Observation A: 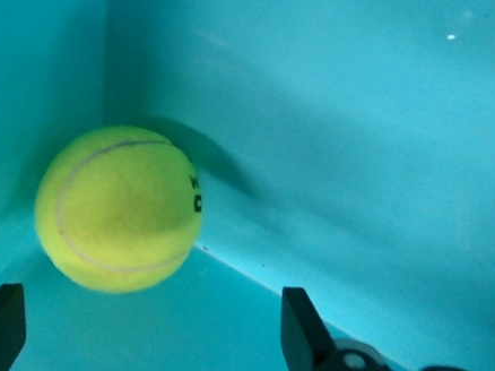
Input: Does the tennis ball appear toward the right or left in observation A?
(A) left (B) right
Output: A
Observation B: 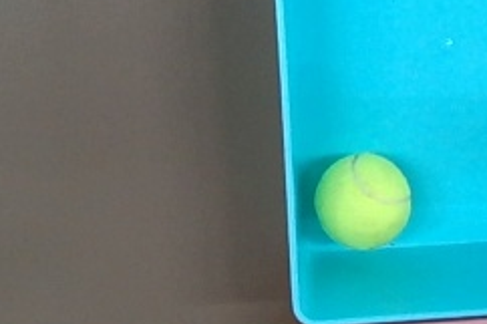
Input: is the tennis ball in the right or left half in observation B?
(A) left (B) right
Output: B
